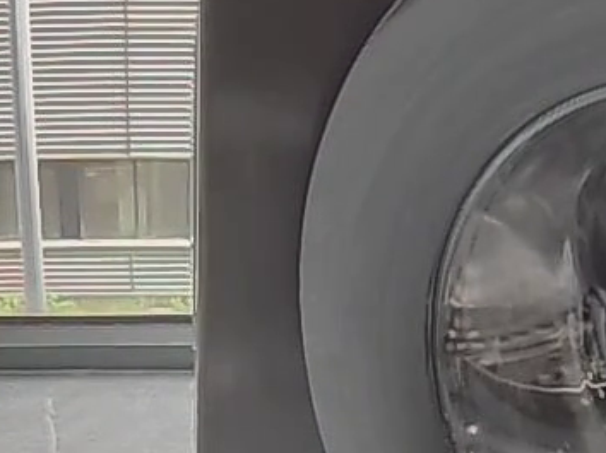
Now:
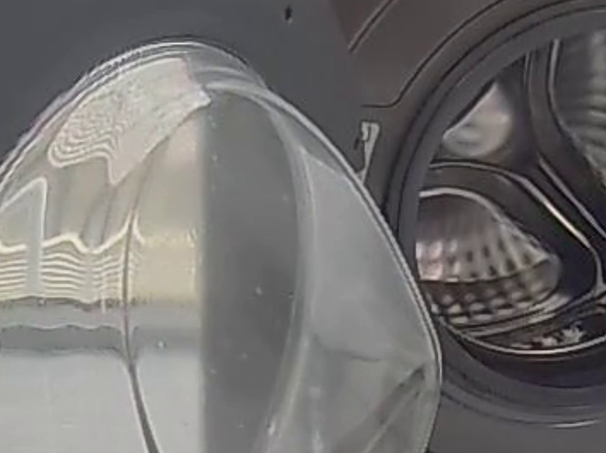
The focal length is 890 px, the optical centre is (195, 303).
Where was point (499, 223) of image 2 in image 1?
[522, 248]
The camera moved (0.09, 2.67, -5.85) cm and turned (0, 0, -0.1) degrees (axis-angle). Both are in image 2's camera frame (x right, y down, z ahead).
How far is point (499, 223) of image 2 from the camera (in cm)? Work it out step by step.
Match in image 1: (522, 248)
Lens distortion: too large to triangulate
Estimated depth ≈ 69.3 cm
